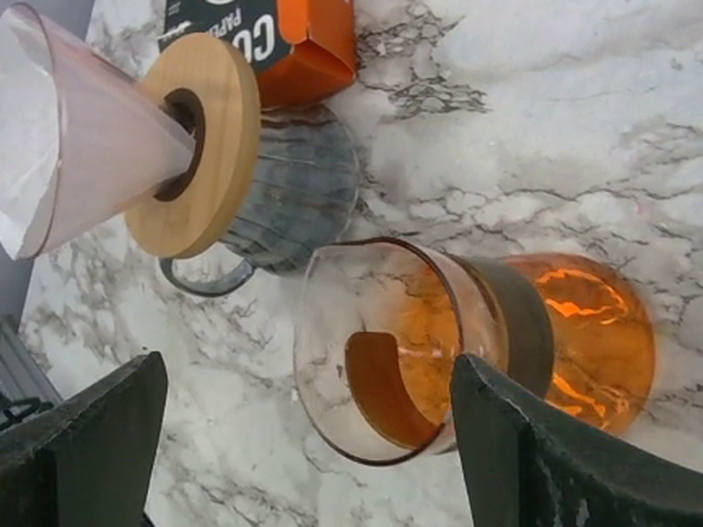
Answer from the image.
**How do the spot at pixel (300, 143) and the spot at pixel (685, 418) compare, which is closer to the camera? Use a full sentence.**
Weighing the spot at pixel (300, 143) against the spot at pixel (685, 418) for camera distance, the nearer is the spot at pixel (685, 418).

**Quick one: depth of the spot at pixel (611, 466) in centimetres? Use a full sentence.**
The distance between the lens and the spot at pixel (611, 466) is 8.0 centimetres.

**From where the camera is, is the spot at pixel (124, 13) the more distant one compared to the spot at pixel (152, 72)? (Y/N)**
Y

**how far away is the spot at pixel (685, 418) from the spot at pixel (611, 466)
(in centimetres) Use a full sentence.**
A straight line from the spot at pixel (611, 466) to the spot at pixel (685, 418) would be 20.4 centimetres long.

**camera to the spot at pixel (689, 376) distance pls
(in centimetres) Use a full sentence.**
The spot at pixel (689, 376) sits 25.5 centimetres from the camera.

